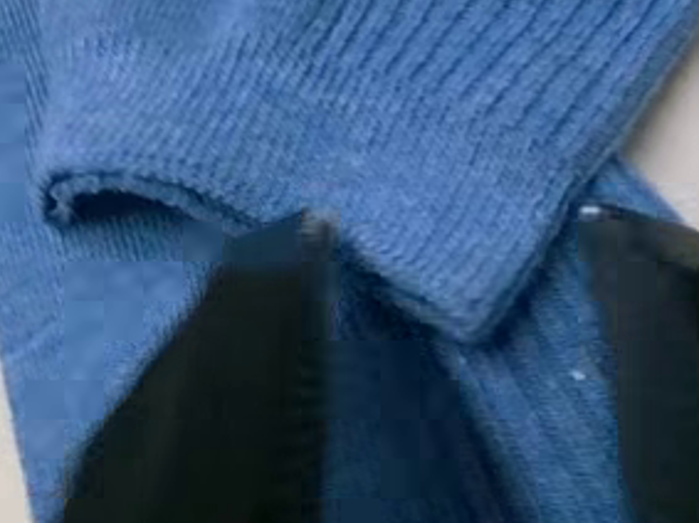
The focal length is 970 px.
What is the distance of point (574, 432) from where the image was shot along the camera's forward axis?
0.094m

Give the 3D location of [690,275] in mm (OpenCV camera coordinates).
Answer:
(28, 1, 79)

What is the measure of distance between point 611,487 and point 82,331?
5.9cm

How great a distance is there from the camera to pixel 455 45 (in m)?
0.105

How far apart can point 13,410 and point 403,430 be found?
45mm

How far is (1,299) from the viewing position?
11.6 centimetres

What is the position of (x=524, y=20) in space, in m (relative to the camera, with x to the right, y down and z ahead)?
(0.019, -0.027, 0.104)

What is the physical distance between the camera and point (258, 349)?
0.073 m

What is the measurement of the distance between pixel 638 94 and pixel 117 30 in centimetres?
6.2

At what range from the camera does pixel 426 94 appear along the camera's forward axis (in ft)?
0.343

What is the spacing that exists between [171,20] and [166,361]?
56 millimetres

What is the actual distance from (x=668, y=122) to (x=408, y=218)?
31mm

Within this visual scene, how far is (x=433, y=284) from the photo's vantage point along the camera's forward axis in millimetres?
96

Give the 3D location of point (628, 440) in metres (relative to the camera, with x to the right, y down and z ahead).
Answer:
(0.025, 0.016, 0.087)

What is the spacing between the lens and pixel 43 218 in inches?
4.56

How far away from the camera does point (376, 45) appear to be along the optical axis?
0.352 feet

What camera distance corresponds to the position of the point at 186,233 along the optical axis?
110 millimetres
